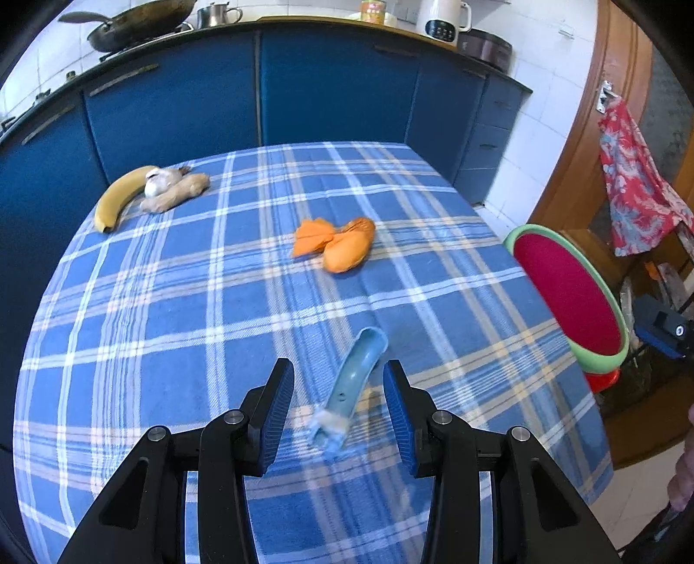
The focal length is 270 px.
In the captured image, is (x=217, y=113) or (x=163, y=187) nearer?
(x=163, y=187)

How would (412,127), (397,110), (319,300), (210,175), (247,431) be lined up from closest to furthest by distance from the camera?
(247,431) → (319,300) → (210,175) → (397,110) → (412,127)

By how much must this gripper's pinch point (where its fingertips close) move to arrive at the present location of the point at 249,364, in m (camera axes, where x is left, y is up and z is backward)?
(0.058, -0.008, -0.029)

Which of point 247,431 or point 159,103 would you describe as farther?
point 159,103

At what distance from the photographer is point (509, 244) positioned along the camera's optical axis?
0.29 metres

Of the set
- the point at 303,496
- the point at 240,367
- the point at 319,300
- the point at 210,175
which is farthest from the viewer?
the point at 210,175

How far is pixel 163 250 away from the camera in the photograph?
0.712 feet

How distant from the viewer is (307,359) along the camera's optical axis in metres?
0.17

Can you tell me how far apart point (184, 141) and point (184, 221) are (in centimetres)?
35.7

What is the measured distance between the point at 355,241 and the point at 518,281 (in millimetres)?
172

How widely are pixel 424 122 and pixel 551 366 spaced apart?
0.85 m

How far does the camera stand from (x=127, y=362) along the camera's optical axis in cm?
14.6

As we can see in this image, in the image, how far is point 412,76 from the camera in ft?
1.84

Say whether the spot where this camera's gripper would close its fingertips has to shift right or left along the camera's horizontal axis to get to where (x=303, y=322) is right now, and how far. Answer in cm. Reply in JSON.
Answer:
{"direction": "left", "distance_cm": 2.5}

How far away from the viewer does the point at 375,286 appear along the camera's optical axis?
0.21 metres

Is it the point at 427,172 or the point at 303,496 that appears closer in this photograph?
the point at 303,496

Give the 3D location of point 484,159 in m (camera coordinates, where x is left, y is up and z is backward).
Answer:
(-0.696, 0.664, -1.037)

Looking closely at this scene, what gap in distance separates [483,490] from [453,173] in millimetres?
1180

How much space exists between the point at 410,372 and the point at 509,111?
1.36 m

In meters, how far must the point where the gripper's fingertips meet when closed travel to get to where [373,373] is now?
0.04

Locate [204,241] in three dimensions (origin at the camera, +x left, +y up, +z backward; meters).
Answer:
(0.130, 0.053, -0.227)

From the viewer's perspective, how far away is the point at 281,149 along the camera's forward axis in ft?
1.18

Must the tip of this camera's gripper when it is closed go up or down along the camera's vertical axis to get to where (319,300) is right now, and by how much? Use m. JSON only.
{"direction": "up", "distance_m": 0.032}

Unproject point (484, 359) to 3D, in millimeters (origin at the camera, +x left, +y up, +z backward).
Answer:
(-106, -46, -174)

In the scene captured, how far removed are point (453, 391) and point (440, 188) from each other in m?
0.27

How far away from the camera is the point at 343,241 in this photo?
0.20 meters

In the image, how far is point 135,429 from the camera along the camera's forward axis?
119 mm
